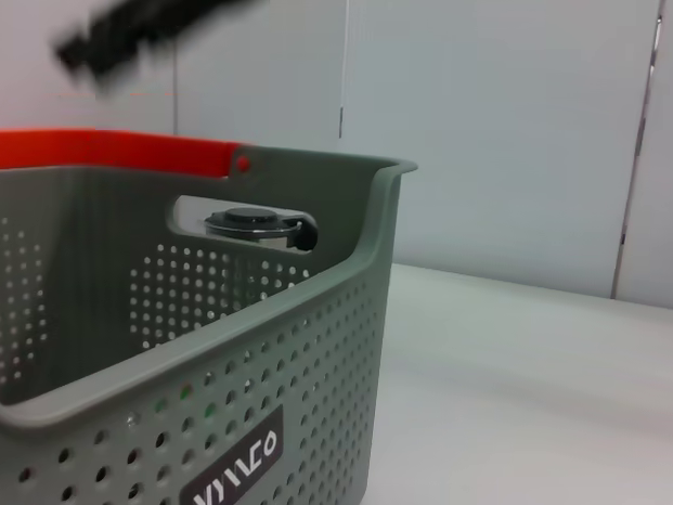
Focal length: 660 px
Ranking the spot at (254, 463) and the spot at (164, 487) by depth, the farther comes out as the spot at (254, 463).
In the real scene, the spot at (348, 443) and the spot at (164, 487) are separated by 14.5 centimetres, point to point.
The spot at (298, 85) lies at roughly 92.1 centimetres from the camera.
